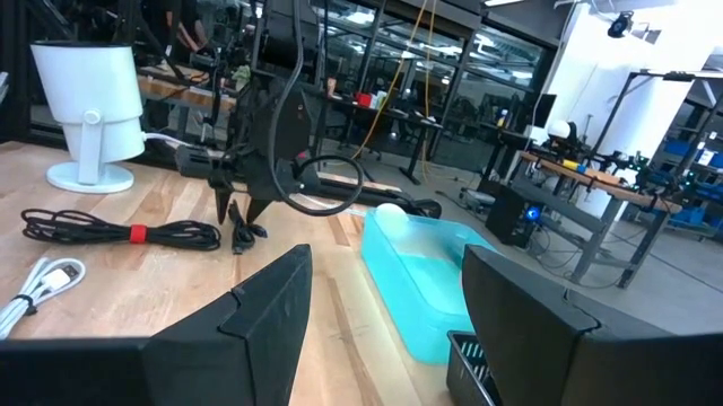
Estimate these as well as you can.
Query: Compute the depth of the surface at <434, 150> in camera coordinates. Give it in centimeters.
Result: ~493.0cm.
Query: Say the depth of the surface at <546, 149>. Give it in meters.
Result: ~3.617m.
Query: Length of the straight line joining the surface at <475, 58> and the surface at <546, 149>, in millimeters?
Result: ~1740mm.
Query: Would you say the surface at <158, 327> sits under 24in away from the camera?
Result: Yep.
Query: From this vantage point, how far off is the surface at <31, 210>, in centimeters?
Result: ~40.5cm.
